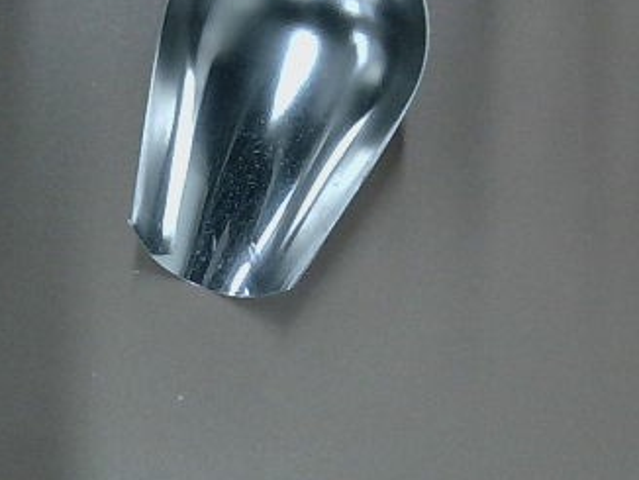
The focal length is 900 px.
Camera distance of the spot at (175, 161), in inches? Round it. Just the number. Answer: 14
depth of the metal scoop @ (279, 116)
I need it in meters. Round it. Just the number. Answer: 0.35
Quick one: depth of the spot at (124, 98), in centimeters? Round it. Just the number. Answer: 37
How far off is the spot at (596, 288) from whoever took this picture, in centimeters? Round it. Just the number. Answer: 39
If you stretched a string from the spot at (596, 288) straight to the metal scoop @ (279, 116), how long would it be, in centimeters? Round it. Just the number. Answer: 15
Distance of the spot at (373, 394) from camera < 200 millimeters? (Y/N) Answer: N
